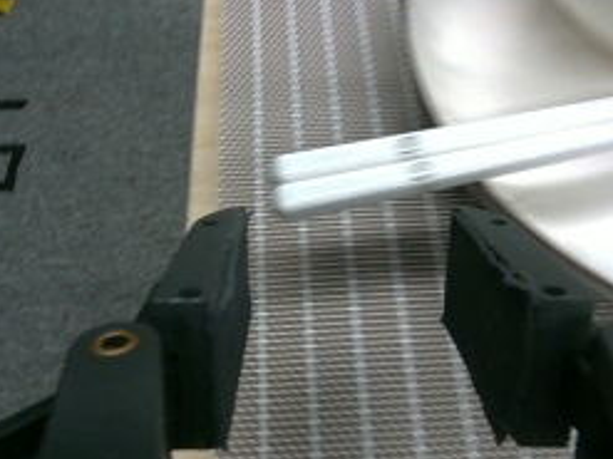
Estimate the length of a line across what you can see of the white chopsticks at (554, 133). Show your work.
Physical span ≈ 1.3 cm
Edges: (550, 108), (559, 160)
Span in the image = sqrt((559 - 550)^2 + (160 - 108)^2) = 53 px
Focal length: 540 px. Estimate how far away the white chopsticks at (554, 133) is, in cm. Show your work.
Depth = focal length * physical span / span in the image = 540 * 1.3 / 53 = 13.2 cm
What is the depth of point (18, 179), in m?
0.927
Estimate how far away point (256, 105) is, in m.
0.182
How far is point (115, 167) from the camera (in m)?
0.937
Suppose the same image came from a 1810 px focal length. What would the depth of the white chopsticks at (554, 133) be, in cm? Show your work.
Depth = focal length * physical span / span in the image = 1810 * 1.3 / 53 = 44.4 cm
